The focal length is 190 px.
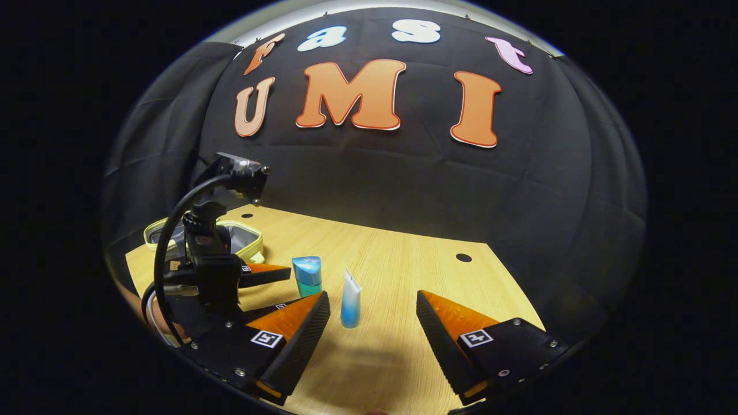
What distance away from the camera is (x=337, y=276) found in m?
0.413

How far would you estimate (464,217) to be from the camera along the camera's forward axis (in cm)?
59.9

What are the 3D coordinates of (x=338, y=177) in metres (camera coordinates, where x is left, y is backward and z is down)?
(0.096, -0.632, -0.187)

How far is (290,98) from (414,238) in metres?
0.735

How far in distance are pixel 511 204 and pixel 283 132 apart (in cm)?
87.3

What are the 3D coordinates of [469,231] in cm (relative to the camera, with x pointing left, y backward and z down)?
(-37.0, -62.0, 2.6)

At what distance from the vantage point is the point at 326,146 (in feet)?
1.909

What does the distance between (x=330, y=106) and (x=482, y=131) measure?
1.606 ft

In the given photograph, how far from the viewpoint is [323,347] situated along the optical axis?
228 mm

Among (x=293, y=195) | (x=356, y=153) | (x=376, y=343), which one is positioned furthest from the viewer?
(x=293, y=195)

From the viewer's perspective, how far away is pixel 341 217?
0.713 m

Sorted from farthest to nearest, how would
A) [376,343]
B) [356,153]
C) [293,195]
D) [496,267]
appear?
[293,195]
[356,153]
[496,267]
[376,343]

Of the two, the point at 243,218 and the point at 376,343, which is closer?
the point at 376,343

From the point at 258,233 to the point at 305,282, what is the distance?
26.7 centimetres

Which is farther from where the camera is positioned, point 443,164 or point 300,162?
point 300,162

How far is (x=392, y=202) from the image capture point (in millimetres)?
636

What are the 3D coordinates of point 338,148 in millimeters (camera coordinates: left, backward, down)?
(94, -577, -289)

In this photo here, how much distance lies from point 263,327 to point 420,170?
0.589 meters

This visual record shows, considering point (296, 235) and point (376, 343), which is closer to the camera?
point (376, 343)

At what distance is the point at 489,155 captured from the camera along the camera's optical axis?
47.0 cm

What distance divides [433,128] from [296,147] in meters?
0.471

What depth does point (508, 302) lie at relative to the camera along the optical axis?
1.055 feet

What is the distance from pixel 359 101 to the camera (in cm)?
47.3
